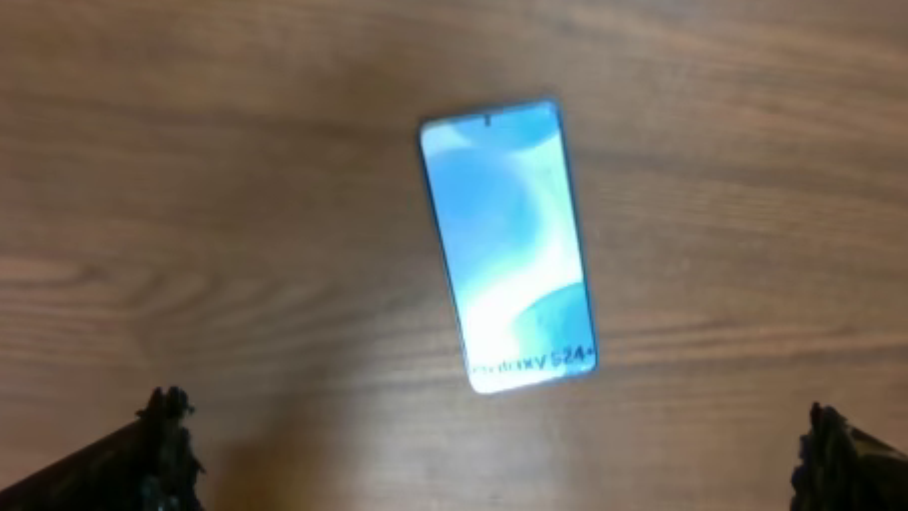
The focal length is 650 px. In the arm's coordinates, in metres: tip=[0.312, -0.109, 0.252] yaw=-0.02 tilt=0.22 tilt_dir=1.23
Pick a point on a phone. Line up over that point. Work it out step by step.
Phone: at (496, 167)
Where the gripper would land: (469, 168)
Gap right in the picture ≈ 0.014 m
Gap up in the picture ≈ 0.000 m
Picture right, in the arm's axes = (cos(yaw), sin(yaw)) = (cos(-0.02), sin(-0.02)) = (1.000, -0.020)
Picture up, in the arm's axes = (-sin(yaw), cos(yaw)) = (0.020, 1.000)
Move = gap right * picture right + gap up * picture up = 0.014 * (1.000, -0.020) + 0.000 * (0.020, 1.000) = (0.014, 0.000) m
New position = tip + move = (0.312, -0.109) + (0.014, 0.000) = (0.326, -0.109) m
Distance to move = sqrt(0.014^2 + 0.000^2) = 0.014 m
Lined up before moving (within 0.02 m)? 0.014 < 0.02, so yes
